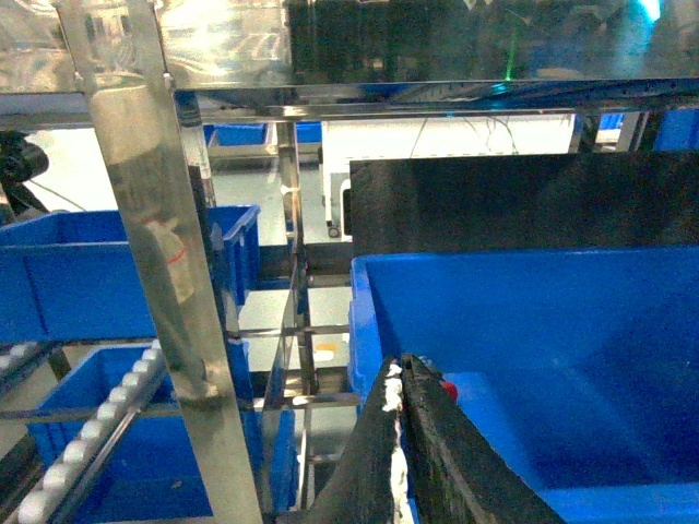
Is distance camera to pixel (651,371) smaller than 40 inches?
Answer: Yep.
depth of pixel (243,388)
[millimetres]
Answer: 290 millimetres.
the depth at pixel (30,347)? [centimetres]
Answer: 72.4 centimetres.
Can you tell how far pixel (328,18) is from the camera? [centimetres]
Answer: 16.8 centimetres.
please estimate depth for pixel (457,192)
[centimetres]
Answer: 51.3 centimetres.
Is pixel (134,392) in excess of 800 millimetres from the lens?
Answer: Nope.
